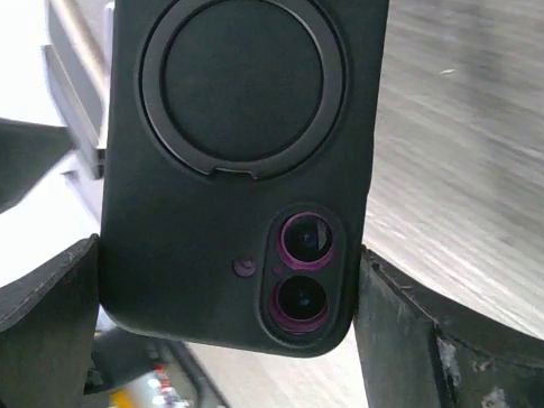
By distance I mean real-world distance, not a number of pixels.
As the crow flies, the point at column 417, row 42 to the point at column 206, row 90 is 7.2 centimetres.
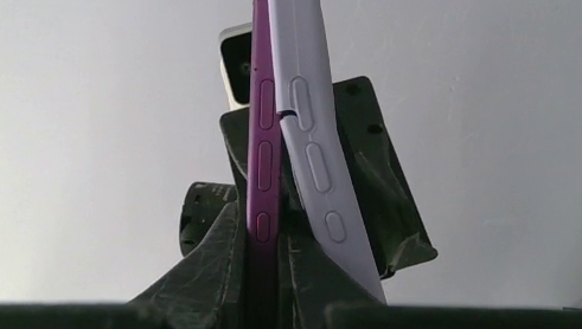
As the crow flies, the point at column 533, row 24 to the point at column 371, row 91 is 48.1 centimetres.
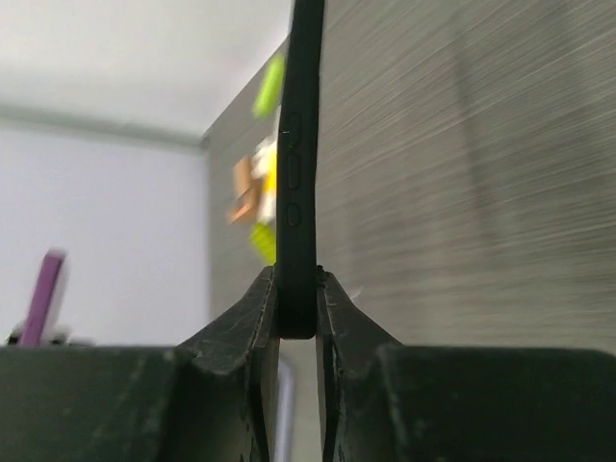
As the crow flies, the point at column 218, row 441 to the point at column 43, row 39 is 66.9 centimetres.
